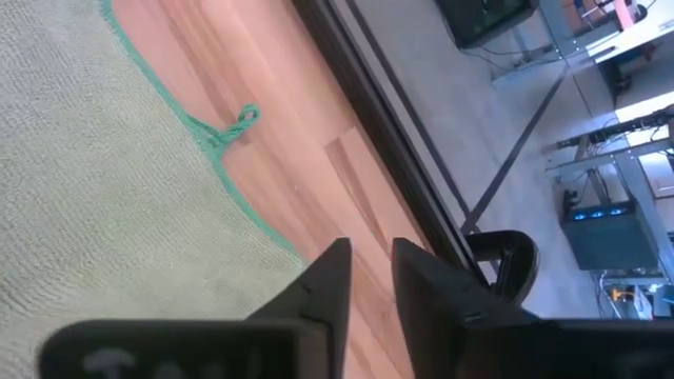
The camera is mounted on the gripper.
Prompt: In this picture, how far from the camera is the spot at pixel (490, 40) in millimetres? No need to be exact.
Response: 2304mm

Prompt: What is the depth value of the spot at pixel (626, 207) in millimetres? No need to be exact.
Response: 2561mm

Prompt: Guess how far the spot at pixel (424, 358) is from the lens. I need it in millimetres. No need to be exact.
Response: 87mm

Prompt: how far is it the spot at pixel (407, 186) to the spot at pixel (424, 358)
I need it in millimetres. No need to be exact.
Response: 196mm

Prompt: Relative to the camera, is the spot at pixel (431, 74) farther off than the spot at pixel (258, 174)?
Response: yes

